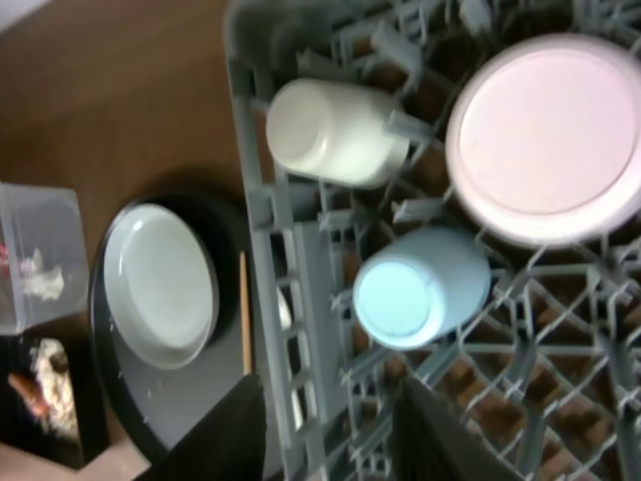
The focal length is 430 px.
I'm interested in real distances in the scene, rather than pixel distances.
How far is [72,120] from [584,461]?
0.676 m

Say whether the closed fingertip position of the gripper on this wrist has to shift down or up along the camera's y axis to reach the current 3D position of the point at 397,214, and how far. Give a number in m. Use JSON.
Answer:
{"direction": "up", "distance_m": 0.050}

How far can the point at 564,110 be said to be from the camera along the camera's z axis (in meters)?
0.208

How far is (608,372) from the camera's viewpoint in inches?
10.93

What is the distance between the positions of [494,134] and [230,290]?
1.053ft

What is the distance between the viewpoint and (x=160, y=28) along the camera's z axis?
1.593 ft

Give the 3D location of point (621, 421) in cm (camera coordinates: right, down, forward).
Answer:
(19.5, 11.7, 27.4)

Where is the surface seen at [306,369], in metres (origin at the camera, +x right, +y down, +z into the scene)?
(-0.011, 0.100, 0.336)

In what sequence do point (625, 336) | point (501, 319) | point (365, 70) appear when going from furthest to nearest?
point (365, 70) → point (501, 319) → point (625, 336)

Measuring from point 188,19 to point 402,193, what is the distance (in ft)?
1.018

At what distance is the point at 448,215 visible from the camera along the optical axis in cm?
31.7

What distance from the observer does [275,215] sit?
0.323 m

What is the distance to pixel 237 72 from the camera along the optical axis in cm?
30.9

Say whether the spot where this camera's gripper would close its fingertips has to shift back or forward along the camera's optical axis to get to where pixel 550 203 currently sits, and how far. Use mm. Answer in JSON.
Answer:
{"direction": "forward", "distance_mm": 122}

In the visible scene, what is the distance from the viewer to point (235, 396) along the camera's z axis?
3.19 inches

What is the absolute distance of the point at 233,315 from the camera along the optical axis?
0.464 m

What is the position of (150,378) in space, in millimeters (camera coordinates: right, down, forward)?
(-215, 175, 551)

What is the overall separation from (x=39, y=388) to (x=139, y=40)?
54.7cm

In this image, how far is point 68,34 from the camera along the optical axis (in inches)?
22.75

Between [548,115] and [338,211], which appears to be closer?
[548,115]

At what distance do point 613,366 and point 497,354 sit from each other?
2.86 inches

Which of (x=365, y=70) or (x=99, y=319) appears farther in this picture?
(x=99, y=319)

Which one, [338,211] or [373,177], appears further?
[338,211]

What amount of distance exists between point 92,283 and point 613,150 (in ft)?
1.902

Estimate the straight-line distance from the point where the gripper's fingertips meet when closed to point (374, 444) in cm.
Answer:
31.7

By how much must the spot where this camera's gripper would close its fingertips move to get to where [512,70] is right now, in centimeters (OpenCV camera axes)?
(9.6, -12.2, 12.3)

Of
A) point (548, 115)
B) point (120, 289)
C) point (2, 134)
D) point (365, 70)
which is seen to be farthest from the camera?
point (2, 134)
